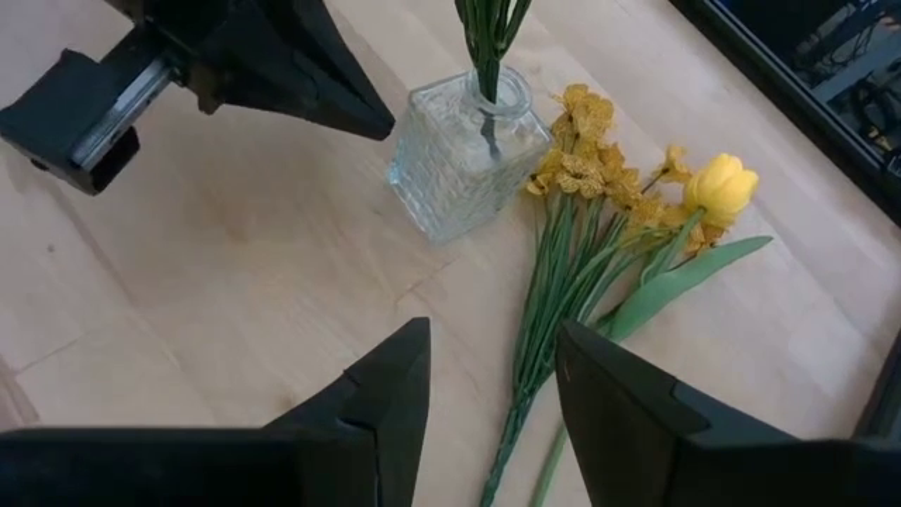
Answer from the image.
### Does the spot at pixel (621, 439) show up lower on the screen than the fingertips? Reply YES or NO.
YES.

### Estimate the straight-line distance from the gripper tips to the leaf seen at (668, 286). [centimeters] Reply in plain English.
18.7 centimetres away.

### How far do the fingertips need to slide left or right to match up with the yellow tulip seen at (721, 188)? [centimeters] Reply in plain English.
About 15.7 centimetres right.

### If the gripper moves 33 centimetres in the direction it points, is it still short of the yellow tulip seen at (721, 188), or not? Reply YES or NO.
NO

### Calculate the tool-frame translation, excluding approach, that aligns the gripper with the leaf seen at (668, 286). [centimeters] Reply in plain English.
It's 11.2 centimetres right and 5.2 centimetres down.

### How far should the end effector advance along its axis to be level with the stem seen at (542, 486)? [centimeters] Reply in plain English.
Still 7.2 centimetres.

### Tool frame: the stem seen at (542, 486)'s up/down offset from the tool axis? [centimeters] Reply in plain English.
Estimate: 12.9 centimetres down.

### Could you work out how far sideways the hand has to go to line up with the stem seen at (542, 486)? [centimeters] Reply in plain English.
Around 3.3 centimetres right.

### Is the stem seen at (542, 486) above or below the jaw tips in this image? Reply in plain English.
The stem seen at (542, 486) appears below the jaw tips in the image.

